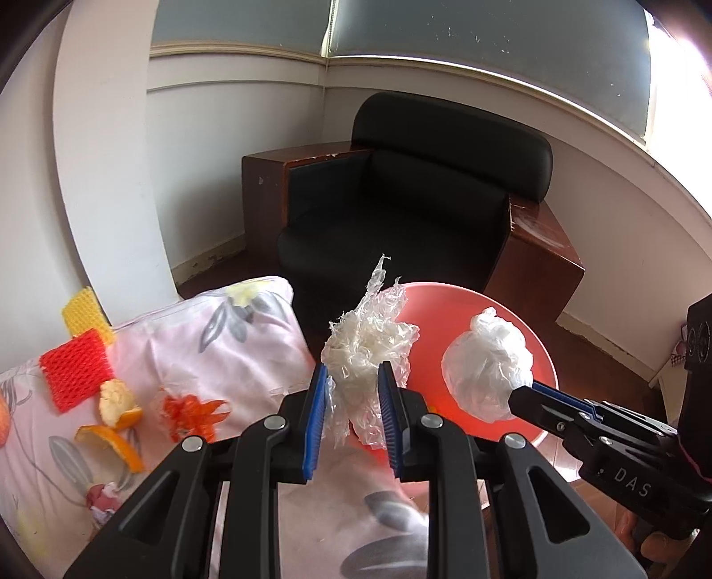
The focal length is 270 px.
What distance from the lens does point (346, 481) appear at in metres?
0.17

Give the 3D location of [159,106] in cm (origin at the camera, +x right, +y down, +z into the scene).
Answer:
(-66.1, -66.2, 56.6)

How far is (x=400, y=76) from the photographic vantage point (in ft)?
2.96

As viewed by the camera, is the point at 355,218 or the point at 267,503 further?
the point at 355,218

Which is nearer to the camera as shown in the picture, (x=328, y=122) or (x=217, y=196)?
(x=217, y=196)

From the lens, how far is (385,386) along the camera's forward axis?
100mm

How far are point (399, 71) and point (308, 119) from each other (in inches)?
21.26

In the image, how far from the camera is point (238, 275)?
109.1 centimetres

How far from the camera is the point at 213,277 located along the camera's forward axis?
1062mm

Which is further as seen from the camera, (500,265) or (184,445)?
(500,265)

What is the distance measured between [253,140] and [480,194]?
96.7cm

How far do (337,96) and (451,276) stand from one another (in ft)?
3.86

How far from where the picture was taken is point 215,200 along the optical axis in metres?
1.01

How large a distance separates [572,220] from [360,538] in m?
1.27

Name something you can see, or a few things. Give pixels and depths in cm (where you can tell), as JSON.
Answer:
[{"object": "black armchair", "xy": [426, 200], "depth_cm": 90.8}, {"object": "orange-and-clear wrapper", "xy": [192, 409]}, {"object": "yellow foam net", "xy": [84, 311]}, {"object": "pink bin", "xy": [540, 356], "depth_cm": 25.0}, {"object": "crumpled clear bubble wrap", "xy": [369, 343]}, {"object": "red foam net", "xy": [75, 369]}]

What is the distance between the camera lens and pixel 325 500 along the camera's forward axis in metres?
0.16

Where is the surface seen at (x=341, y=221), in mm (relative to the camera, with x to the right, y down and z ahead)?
(-38, -243, 798)

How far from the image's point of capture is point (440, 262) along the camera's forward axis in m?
0.69
